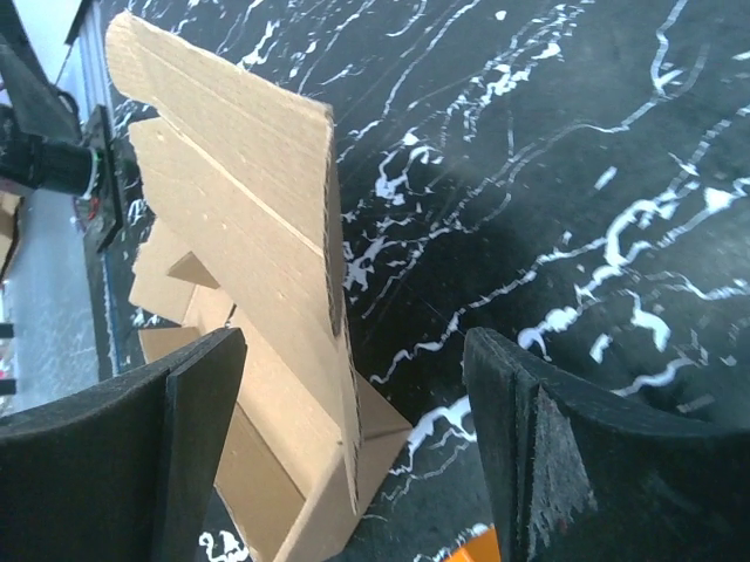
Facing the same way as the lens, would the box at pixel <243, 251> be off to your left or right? left
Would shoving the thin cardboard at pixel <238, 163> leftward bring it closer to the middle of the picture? no
